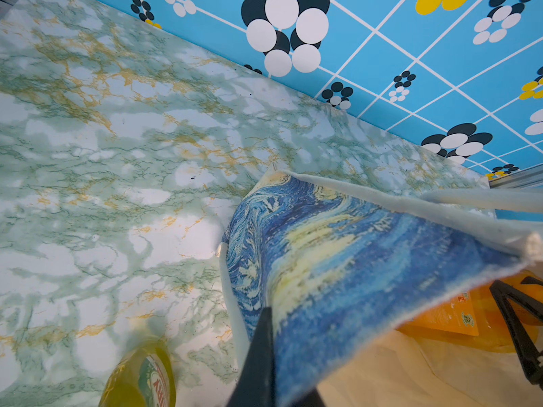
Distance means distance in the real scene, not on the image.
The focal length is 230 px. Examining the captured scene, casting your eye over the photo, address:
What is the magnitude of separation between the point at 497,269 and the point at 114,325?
348 mm

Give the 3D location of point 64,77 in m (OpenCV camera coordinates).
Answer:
(-0.302, -0.173, 0.321)

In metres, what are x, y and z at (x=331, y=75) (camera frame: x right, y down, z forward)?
(0.122, -0.246, 0.453)

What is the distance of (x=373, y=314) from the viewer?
71 mm

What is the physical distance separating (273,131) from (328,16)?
195 millimetres

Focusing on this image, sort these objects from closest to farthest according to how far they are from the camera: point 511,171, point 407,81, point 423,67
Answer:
point 423,67
point 407,81
point 511,171

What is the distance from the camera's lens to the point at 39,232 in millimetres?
272

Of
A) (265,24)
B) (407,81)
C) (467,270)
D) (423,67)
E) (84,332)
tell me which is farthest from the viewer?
(407,81)

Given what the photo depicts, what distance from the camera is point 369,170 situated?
1.663 feet

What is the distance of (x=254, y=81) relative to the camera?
0.450m

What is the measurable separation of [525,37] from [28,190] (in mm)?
750

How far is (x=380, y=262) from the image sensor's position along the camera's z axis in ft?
0.272

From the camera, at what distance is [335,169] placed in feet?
1.533

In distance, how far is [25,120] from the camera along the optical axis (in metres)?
0.292

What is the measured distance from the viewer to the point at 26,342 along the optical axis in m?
0.247

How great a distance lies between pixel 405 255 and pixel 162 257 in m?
0.308

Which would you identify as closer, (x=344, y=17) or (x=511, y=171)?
(x=344, y=17)

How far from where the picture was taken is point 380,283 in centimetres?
7.7

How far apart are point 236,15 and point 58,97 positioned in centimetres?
29.4

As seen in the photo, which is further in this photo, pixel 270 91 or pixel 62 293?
pixel 270 91

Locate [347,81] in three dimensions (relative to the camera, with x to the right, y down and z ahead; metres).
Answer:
(0.158, -0.238, 0.465)

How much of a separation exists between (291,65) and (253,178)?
0.756ft

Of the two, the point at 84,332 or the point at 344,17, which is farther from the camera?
the point at 344,17
